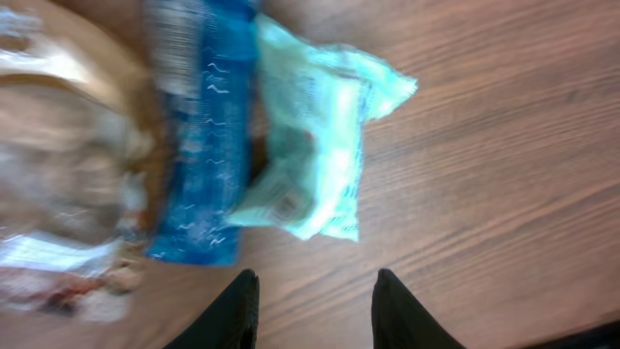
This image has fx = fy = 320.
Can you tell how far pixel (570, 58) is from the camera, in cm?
Roughly 19.2 centimetres.
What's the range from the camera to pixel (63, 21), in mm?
Roughly 141 millimetres.
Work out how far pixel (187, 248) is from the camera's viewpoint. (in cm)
Roughly 19.9 centimetres.
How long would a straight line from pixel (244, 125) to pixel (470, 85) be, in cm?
Roughly 14.0 centimetres.
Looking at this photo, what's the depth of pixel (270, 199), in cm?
Roughly 18.2 centimetres.
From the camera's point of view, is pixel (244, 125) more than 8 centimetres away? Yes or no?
Yes.
